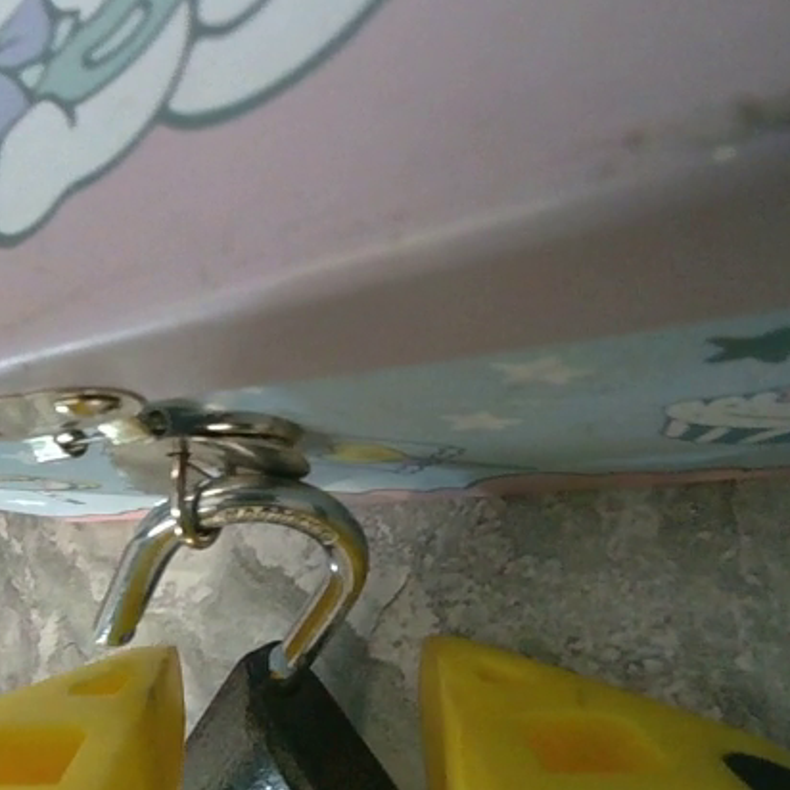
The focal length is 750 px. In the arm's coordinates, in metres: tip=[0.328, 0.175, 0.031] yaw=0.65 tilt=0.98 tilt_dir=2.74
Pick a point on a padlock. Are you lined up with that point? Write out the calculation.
Padlock: at (292, 779)
Spot straight below the gripper: (302, 679)
Offset right in the image ≈ 0.002 m
Offset up in the image ≈ -0.010 m
Image right, in the arm's axes = (cos(yaw), sin(yaw)) = (cos(0.65), sin(0.65)) = (0.796, 0.605)
Image up, in the arm's axes = (-sin(yaw), cos(yaw)) = (-0.605, 0.796)
Move = offset right · image right + offset up · image up = 0.002 · (0.796, 0.605) + (-0.010) · (-0.605, 0.796) = (0.008, -0.007) m
New position = tip + move = (0.328, 0.175) + (0.008, -0.007) = (0.336, 0.168) m
Length of the move = √(0.008² + (-0.007)²) = 0.011 m
Lined up (within 0.02 m)? 0.011 < 0.02, so yes
